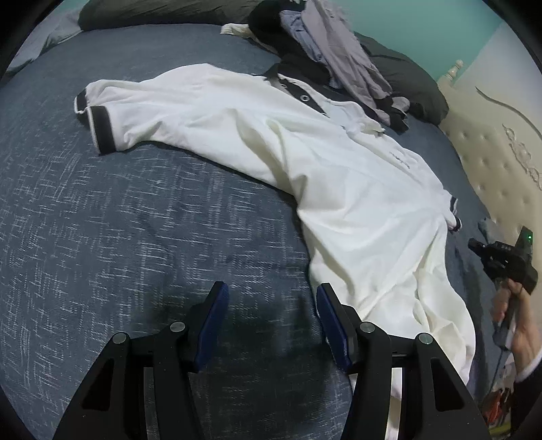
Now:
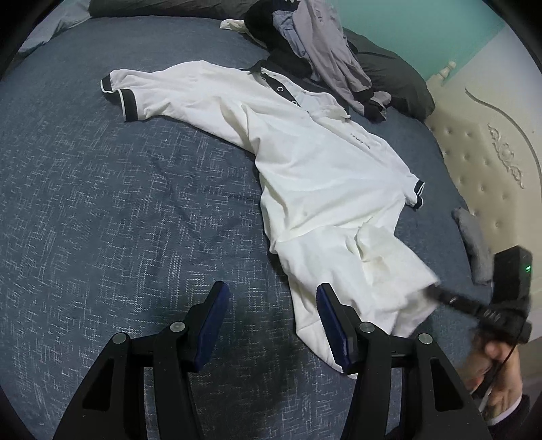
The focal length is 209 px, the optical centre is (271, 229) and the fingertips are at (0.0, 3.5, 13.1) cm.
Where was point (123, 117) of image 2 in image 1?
[96, 148]
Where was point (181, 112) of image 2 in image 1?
[180, 135]
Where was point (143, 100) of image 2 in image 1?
[123, 120]
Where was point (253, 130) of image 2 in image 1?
[295, 162]
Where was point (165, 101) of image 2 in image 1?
[155, 120]
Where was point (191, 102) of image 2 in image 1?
[195, 118]
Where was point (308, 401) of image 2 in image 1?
out of view
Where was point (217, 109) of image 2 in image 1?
[232, 127]
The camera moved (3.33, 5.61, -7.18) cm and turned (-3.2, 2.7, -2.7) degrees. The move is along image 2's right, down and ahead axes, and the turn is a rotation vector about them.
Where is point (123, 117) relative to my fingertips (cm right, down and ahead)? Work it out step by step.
Match in image 1: (96, 148)
Lens distortion: too large to triangulate
Estimated depth ~ 18.3 cm
Right of the camera ~ -18.6 cm
Down from the camera ~ -14.0 cm
From the fingertips = (right, down, depth) - fingertips = (-18.6, -14.0, 18.3) - (0.0, 3.5, 13.1) = (-18.6, -17.5, 5.2) cm
Between the fingers? no
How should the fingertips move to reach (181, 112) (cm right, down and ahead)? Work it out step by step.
Match in image 1: (180, 135)
Lens distortion: too large to triangulate
Estimated depth ~ 21.2 cm
Right of the camera ~ -11.2 cm
Down from the camera ~ -14.7 cm
From the fingertips = (right, down, depth) - fingertips = (-11.2, -14.7, 21.2) - (0.0, 3.5, 13.1) = (-11.2, -18.2, 8.1) cm
Between the fingers? no
